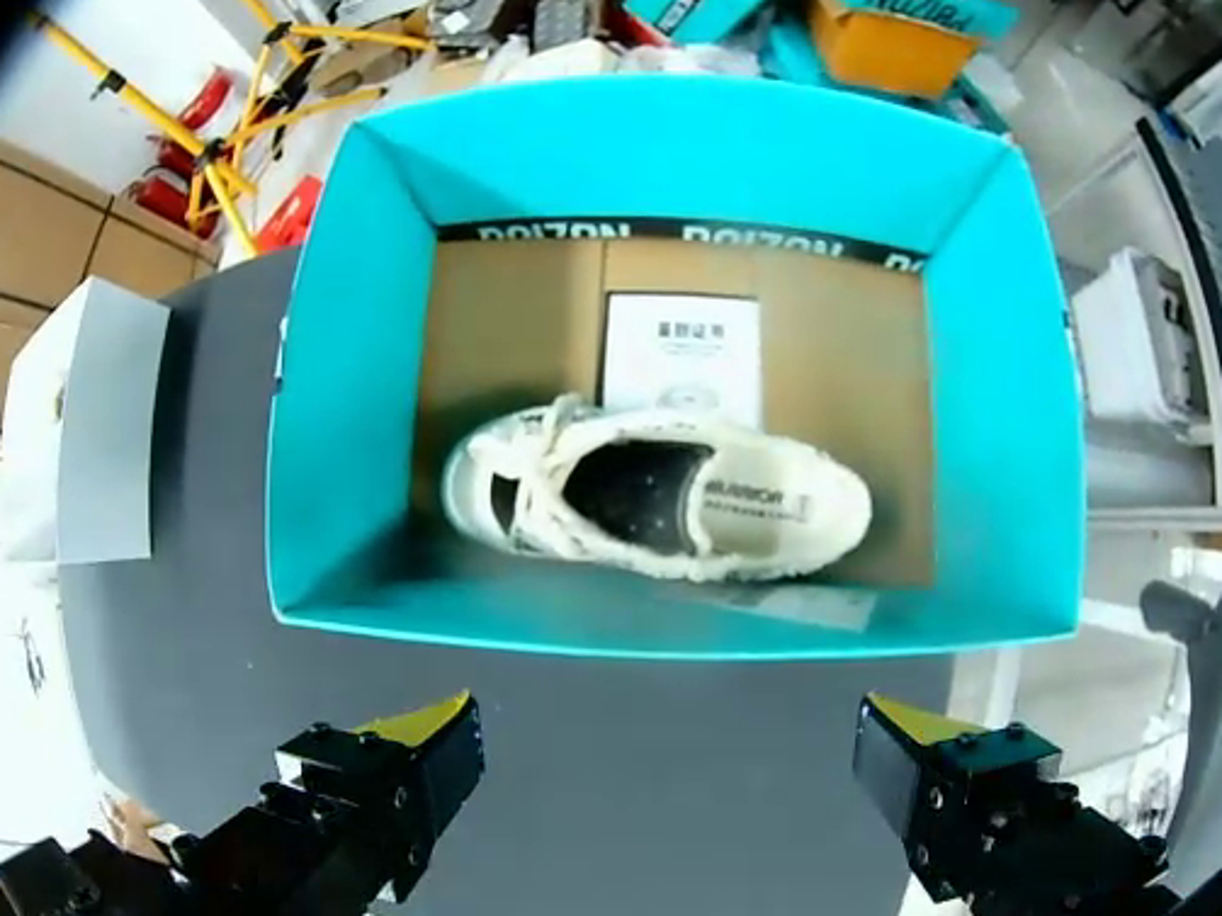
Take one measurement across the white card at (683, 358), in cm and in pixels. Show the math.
Real size: about 10.7 cm
Edge pixels: (607, 354), (759, 362)
Size in the image = sqrt((759 - 607)^2 + (362 - 354)^2) = 152 px
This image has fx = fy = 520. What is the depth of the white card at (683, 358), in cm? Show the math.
Depth = focal length * real size / size in the image = 520 * 10.7 / 152 = 36.6 cm
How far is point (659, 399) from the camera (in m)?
0.346
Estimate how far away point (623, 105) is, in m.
0.211
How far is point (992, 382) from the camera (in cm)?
26.9
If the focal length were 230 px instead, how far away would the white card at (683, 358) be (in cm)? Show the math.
Depth = focal length * real size / size in the image = 230 * 10.7 / 152 = 16.2 cm
